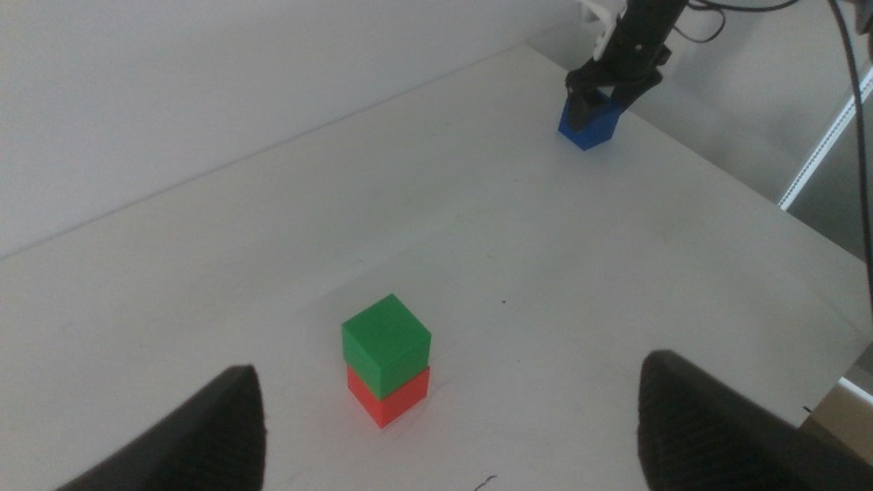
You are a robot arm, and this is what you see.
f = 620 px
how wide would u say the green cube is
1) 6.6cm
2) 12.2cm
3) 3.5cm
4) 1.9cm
1) 6.6cm

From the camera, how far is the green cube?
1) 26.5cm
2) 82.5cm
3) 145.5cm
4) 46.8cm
4) 46.8cm

